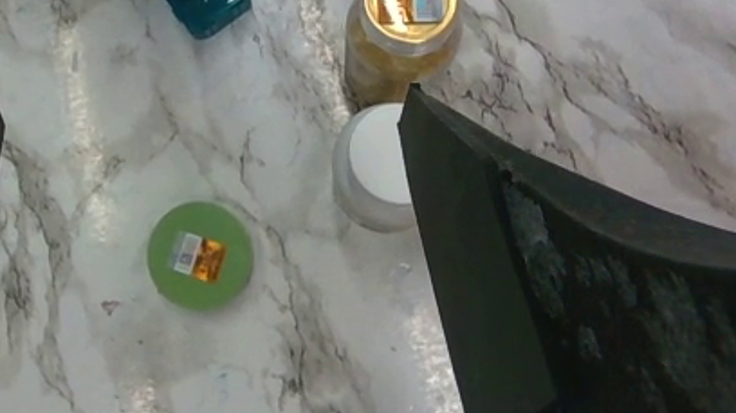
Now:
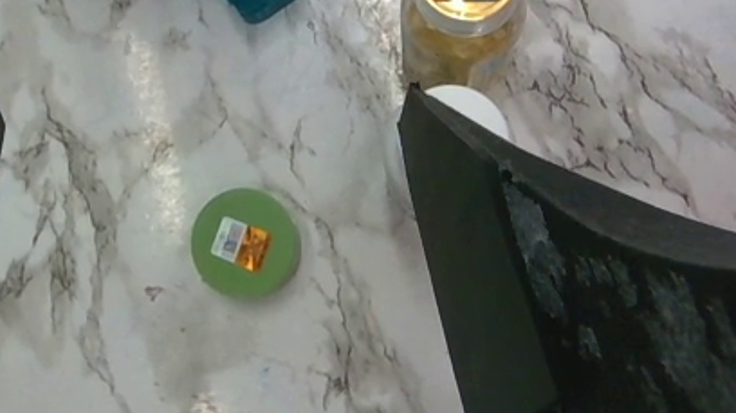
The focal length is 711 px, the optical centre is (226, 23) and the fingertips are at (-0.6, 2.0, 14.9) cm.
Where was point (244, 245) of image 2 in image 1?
[200, 256]
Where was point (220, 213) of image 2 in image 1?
[175, 227]
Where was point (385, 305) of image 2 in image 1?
[335, 307]
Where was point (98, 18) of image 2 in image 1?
[43, 35]
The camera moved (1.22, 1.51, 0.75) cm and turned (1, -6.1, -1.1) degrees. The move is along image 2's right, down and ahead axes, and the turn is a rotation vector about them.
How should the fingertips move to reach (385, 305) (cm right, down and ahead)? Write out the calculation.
Same point in image 1: (335, 307)
Lens distortion: small
With the camera's turn undone = (335, 307) rotated by (-1, 6.1, 1.1) degrees = (409, 331)
Parallax in y = 331 - 305 = 26 px
Pixels from centre = 331 - 23 = 308 px
Depth = (focal length * move down - pixels from centre * move ahead) / parallax = (711 * 1.51 - 308 * 0.75) / 26 = (1073.61 - 231) / 26 = 842.61 / 26 = 32.4 cm
Right of the camera = (x - centre x) * depth / focal length = (385 - 226) * 32.4 / 711 = 7.2 cm
Down from the camera = (y - centre y) * depth / focal length = (305 - 23) * 32.4 / 711 = 12.9 cm
Offset = (right, down, depth) - fingertips = (7.2, 12.9, 32.4) - (-0.6, 2.0, 14.9) = (7.8, 10.9, 17.5) cm
Between the fingers? no
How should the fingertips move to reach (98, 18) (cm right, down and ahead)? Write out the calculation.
Same point in image 1: (43, 35)
Lens distortion: small
With the camera's turn undone = (43, 35) rotated by (-1, 6.1, 1.1) degrees = (121, 44)
Parallax in y = 44 - 18 = 26 px
Pixels from centre = 44 - 23 = 21 px
Depth = (focal length * move down - pixels from centre * move ahead) / parallax = (711 * 1.51 - 21 * 0.75) / 26 = (1073.61 - 15.75) / 26 = 1057.86 / 26 = 40.7 cm
Right of the camera = (x - centre x) * depth / focal length = (98 - 226) * 40.7 / 711 = -7.3 cm
Down from the camera = (y - centre y) * depth / focal length = (18 - 23) * 40.7 / 711 = -0.3 cm
Offset = (right, down, depth) - fingertips = (-7.3, -0.3, 40.7) - (-0.6, 2.0, 14.9) = (-6.7, -2.3, 25.8) cm
Between the fingers? no
